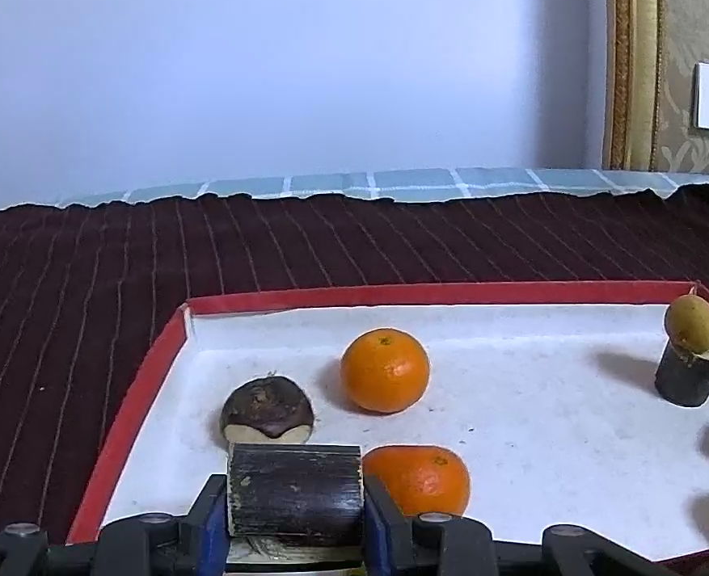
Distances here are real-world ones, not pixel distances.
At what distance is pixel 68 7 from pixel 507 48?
0.661m

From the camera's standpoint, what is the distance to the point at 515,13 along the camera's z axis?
2.538 feet

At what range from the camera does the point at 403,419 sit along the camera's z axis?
0.285 meters

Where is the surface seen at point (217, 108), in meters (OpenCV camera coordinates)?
(-0.201, -0.273, 0.869)

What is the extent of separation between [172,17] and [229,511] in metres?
0.852

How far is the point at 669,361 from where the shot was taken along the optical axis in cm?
28.1

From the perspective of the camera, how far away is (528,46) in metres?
0.793

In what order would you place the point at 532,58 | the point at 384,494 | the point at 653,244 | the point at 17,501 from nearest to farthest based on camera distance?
the point at 384,494 → the point at 17,501 → the point at 653,244 → the point at 532,58

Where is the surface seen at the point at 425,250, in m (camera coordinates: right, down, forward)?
(0.054, -0.028, 0.457)

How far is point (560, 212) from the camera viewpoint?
52.5cm

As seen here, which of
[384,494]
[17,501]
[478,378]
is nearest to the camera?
[384,494]

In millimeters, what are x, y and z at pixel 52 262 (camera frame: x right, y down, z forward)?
(-256, -26, 472)

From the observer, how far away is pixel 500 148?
2.849ft

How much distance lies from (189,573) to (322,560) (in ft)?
0.141

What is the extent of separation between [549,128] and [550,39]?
13.3 cm

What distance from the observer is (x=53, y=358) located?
341mm

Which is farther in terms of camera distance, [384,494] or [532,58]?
[532,58]

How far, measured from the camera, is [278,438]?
0.250 metres

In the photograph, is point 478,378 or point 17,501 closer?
point 17,501

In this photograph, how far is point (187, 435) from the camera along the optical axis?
0.274m

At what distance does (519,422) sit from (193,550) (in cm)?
21.2

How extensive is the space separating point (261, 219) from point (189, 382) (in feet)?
0.796

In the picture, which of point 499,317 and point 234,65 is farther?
point 234,65
